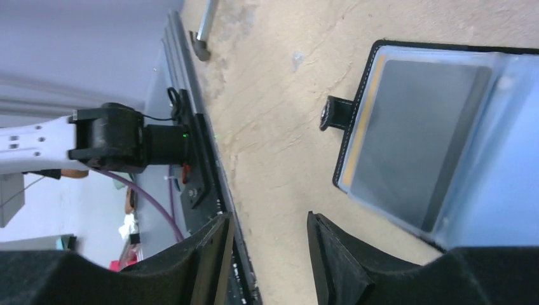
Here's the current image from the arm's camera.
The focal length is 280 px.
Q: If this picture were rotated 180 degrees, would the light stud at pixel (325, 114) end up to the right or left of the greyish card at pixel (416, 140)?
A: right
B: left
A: A: right
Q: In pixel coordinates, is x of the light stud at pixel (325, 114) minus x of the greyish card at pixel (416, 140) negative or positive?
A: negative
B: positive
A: A: negative
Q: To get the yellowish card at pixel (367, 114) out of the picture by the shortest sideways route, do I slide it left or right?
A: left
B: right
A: B: right
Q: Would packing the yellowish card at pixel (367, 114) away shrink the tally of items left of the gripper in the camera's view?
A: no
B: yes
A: A: no
